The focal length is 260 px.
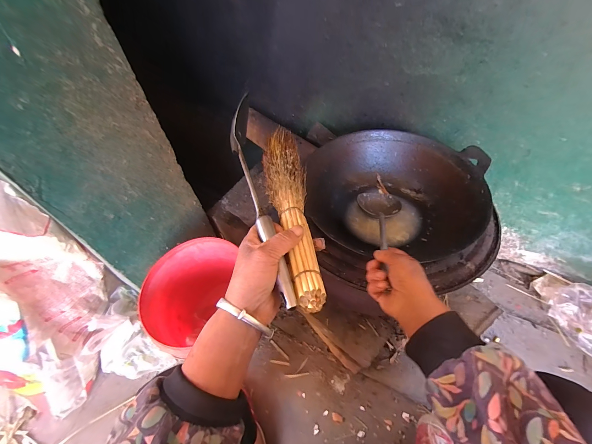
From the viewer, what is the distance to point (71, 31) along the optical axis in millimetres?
381

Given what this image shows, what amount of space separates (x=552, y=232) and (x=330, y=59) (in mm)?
770

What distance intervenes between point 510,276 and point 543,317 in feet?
0.436

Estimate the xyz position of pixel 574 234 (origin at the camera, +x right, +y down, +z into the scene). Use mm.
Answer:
(740, 33, 696)

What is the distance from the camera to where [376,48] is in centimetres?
61.3

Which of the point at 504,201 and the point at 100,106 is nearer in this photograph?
the point at 100,106

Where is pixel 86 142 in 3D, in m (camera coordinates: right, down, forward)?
(-0.365, -0.138, 0.456)

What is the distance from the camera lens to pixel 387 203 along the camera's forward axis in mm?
676

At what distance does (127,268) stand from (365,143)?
2.226ft

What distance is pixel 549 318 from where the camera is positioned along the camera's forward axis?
0.733 m

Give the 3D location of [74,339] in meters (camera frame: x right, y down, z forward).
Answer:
(-0.558, 0.297, 0.660)

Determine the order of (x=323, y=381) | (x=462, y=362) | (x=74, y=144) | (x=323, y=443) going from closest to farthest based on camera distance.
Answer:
1. (x=462, y=362)
2. (x=74, y=144)
3. (x=323, y=443)
4. (x=323, y=381)

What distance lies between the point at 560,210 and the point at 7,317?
4.194 ft

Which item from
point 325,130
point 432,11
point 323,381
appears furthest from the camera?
point 325,130

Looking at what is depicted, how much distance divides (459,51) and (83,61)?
0.698m

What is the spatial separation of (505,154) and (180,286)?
34.84 inches

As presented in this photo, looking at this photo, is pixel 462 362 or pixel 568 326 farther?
pixel 568 326

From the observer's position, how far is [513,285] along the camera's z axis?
2.631 feet

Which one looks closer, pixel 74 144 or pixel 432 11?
pixel 74 144

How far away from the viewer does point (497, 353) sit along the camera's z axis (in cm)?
25.3

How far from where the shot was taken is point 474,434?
0.239 metres

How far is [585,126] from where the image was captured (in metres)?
0.529

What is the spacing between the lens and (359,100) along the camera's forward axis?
2.414ft
